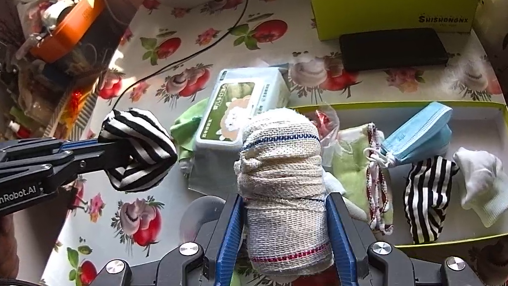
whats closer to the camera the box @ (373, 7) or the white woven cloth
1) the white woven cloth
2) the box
1) the white woven cloth
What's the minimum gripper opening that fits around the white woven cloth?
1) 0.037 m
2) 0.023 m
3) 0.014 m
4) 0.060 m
1) 0.037 m
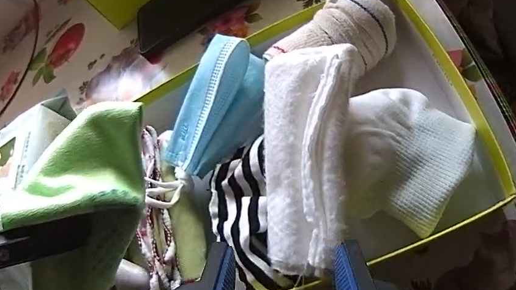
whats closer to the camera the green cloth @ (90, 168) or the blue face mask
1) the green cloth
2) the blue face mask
1) the green cloth
